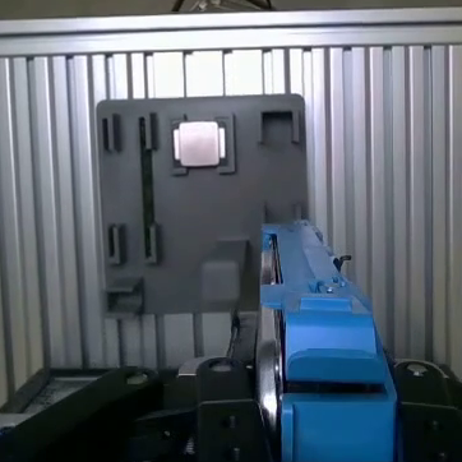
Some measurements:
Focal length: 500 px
Operator: Tell me how wide the small square chip at (x=199, y=142) is.
Robot: 5.1 cm
Operator: the depth at the small square chip at (x=199, y=142)?
Robot: 48.3 cm
